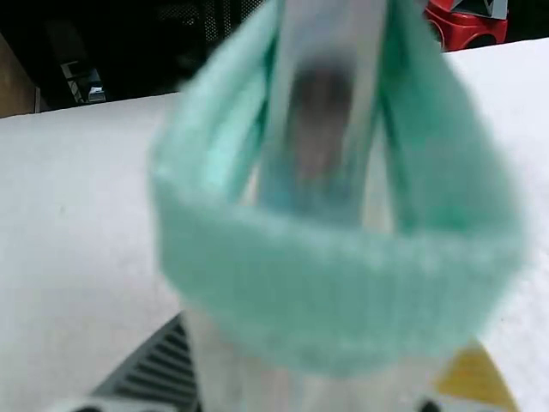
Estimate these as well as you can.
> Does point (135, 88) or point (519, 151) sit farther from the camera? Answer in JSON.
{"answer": "point (135, 88)"}
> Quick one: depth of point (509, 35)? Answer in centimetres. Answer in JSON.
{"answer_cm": 169}
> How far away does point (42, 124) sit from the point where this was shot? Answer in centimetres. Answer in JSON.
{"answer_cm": 41}
